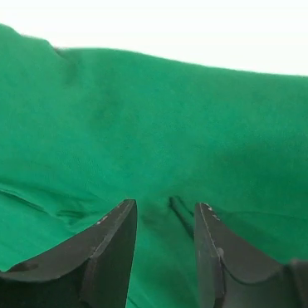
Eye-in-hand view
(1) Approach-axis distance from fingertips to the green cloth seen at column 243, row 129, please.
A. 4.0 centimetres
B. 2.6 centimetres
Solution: B
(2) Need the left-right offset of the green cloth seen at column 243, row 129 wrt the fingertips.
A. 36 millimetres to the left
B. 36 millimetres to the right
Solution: B
